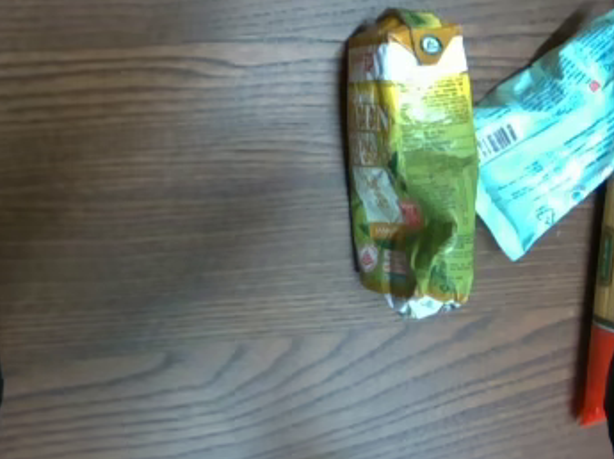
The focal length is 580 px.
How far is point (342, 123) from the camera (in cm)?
30.5
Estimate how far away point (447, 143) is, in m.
0.259
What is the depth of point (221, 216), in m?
0.303
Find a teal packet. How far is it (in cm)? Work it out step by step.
Position in the image: (589, 107)
Edges: (531, 65), (607, 176)
Apparent size = sqrt((607 - 531)^2 + (176 - 65)^2) = 135 px
Actual size ≈ 7.2 cm
Depth = focal length * actual size / apparent size = 580 * 7.2 / 135 = 30.9 cm
